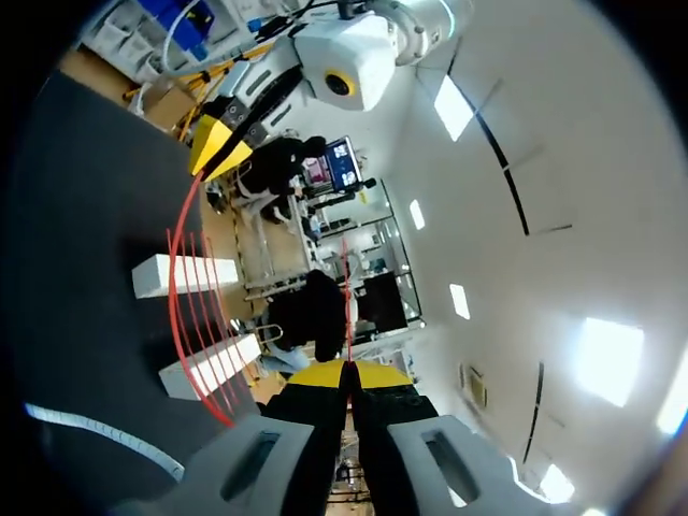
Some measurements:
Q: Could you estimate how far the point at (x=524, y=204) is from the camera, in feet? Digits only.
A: 4.7
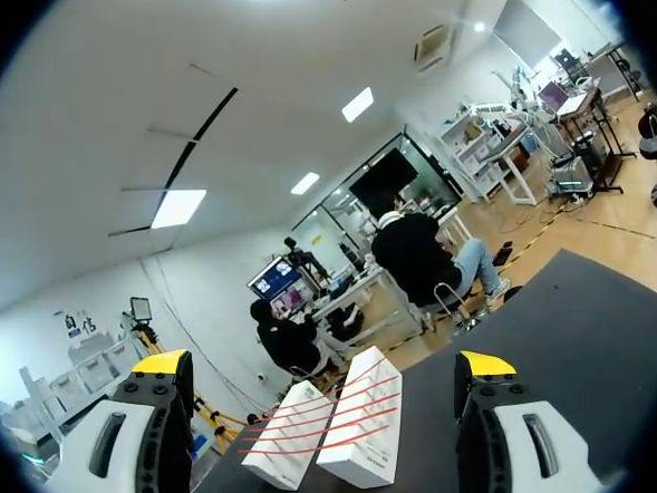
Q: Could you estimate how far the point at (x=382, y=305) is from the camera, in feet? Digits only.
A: 11.6
